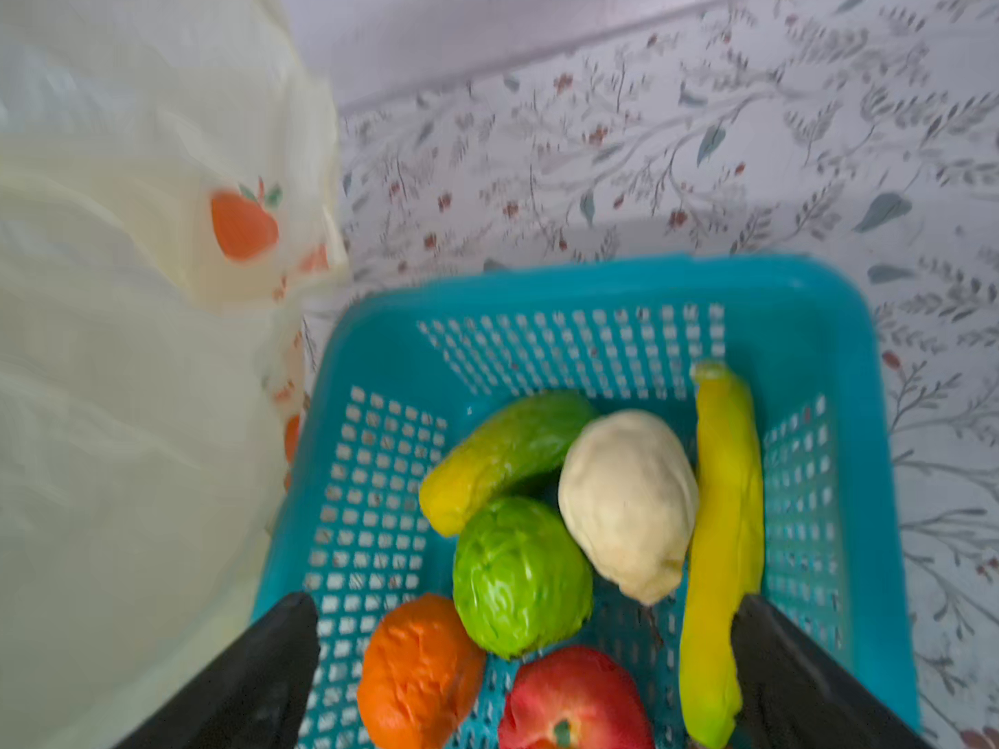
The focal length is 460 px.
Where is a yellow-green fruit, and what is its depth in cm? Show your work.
Position in the image: (518, 445)
Edge pixels: (421, 510), (587, 401)
Size in pixels = √((587 − 421)² + (510 − 401)²) = 199 px
Actual size ≈ 11.8 cm
Distance from the camera = focal length × actual size / size in pixels = 460 × 11.8 / 199 = 27.3 cm
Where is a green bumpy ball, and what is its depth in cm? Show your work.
Position in the image: (523, 579)
Edge pixels: (454, 597), (580, 550)
Size in pixels = √((580 − 454)² + (597 − 550)²) = 134 px
Actual size ≈ 6.6 cm
Distance from the camera = focal length × actual size / size in pixels = 460 × 6.6 / 134 = 22.7 cm
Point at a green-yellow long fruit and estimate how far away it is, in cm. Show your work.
Position in the image: (729, 522)
Edge pixels: (691, 555), (763, 559)
Size in pixels = √((763 − 691)² + (559 − 555)²) = 72 px
Actual size ≈ 3.4 cm
Distance from the camera = focal length × actual size / size in pixels = 460 × 3.4 / 72 = 21.7 cm
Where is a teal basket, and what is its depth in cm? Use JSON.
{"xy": [441, 350], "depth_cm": 28.6}
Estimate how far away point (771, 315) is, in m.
0.194
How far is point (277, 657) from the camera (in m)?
0.080
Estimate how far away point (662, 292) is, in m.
0.203
